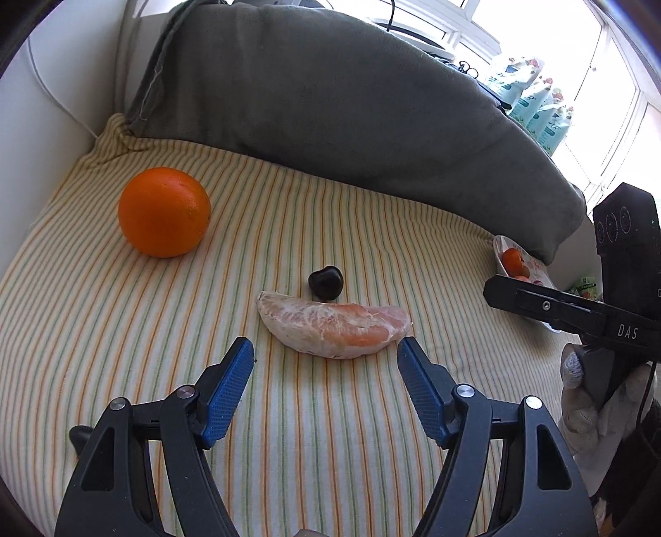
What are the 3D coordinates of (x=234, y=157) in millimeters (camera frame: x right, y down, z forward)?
(-101, -128, 245)

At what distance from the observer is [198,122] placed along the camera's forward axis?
0.221m

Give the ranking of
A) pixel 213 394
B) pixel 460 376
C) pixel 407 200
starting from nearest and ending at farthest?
1. pixel 213 394
2. pixel 460 376
3. pixel 407 200

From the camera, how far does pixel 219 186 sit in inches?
8.73

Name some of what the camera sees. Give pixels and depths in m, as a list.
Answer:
- striped cloth (124,351): 0.107 m
- dark cherry (325,282): 0.175 m
- whole orange (164,212): 0.133 m
- grey pillow (351,103): 0.217 m
- peeled pink citrus segment (333,326): 0.144 m

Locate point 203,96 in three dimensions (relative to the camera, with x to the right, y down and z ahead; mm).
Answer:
(-132, -193, 201)

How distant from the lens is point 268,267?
187 millimetres

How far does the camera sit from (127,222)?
0.127 metres

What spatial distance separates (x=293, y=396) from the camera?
133 millimetres

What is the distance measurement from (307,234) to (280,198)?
0.054 meters

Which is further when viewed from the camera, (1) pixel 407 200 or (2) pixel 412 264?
(1) pixel 407 200

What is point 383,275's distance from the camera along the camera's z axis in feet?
0.726

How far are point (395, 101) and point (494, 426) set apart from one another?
0.275m

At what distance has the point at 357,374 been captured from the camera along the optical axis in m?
0.154

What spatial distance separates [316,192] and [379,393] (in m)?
0.203

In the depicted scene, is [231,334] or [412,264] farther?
[412,264]

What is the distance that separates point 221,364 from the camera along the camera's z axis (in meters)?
0.091

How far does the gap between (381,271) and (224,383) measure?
0.171m
